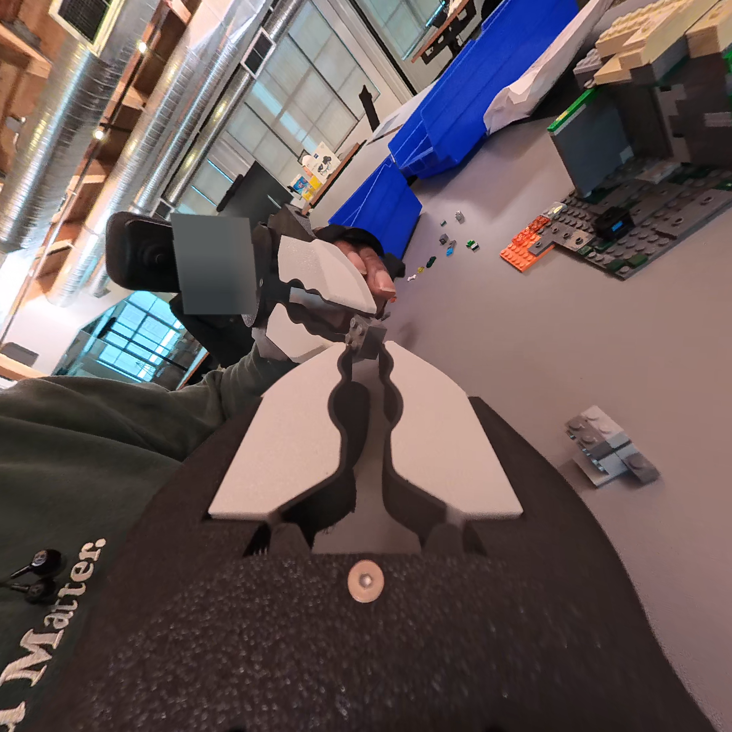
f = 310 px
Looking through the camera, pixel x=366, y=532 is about 245 mm away.
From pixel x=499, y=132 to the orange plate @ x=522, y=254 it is 363 mm.
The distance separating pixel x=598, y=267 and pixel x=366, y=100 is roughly 3629 mm.
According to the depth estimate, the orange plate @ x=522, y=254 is 286 mm from the camera.
